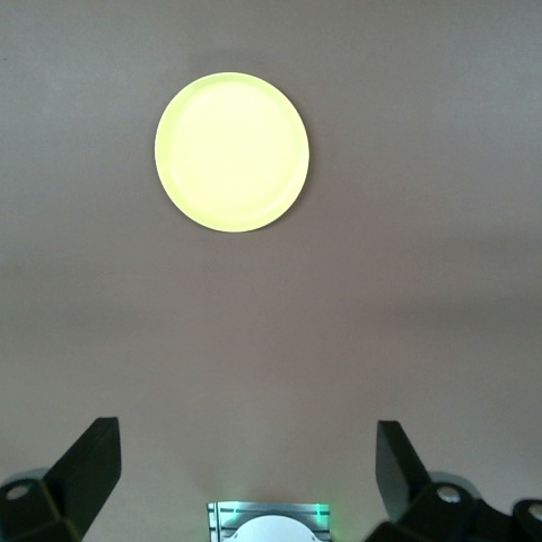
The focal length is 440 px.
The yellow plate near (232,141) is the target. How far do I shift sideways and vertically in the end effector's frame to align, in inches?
left 1.8, up 6.9
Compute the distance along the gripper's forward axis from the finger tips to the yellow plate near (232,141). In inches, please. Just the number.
15.4
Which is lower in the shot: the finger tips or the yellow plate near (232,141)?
the finger tips
